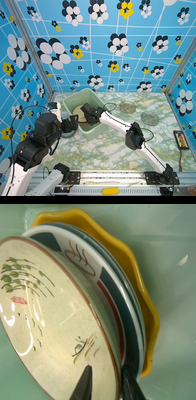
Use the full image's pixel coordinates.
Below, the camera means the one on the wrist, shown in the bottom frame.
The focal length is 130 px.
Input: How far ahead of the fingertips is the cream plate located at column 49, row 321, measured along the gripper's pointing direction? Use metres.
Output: approx. 0.056 m
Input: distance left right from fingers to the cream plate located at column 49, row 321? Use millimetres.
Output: left: 59 mm
